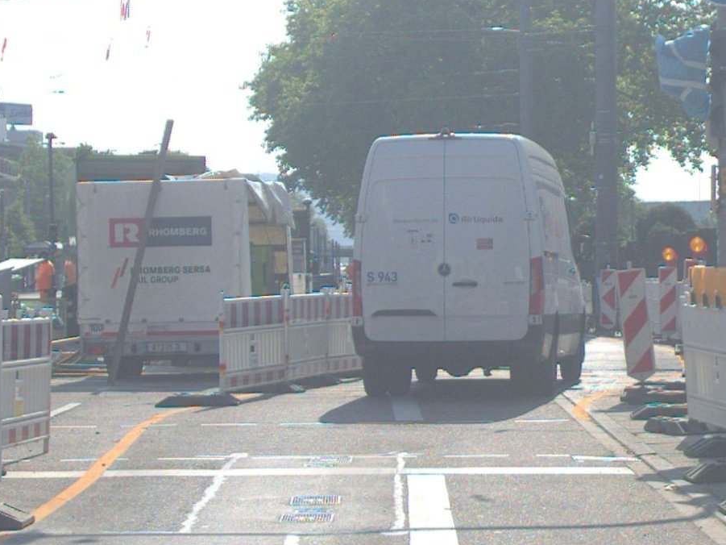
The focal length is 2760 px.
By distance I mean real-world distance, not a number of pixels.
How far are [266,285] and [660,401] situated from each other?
8.45 meters

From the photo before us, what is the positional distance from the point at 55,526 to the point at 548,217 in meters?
12.7

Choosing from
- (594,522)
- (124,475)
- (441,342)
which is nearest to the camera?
(594,522)

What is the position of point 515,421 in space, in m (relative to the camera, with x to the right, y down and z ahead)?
(1.31, 1.27, 23.62)

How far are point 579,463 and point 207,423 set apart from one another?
5306 mm

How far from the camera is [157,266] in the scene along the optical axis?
3315cm

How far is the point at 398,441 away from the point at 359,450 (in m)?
0.87

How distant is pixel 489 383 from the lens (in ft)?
96.8

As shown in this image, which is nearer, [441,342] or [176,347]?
[441,342]

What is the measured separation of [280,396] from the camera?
2767 cm

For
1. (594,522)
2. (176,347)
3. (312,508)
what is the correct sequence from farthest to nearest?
(176,347) → (312,508) → (594,522)

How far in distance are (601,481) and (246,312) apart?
620 inches

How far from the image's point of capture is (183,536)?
1452cm

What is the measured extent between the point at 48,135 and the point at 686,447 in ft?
22.3

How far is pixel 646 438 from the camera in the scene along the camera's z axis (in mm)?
21581

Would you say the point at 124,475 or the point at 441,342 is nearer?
the point at 124,475

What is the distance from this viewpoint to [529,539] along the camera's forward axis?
14.1m

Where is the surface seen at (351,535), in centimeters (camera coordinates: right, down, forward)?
(-6, 138, 1463)

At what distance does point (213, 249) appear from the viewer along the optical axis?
109ft

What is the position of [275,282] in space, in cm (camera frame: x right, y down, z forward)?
(-105, 12, 3327)

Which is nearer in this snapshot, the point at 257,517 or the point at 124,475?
the point at 257,517

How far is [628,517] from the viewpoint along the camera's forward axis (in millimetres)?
15396

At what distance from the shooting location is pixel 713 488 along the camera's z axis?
16.9 m
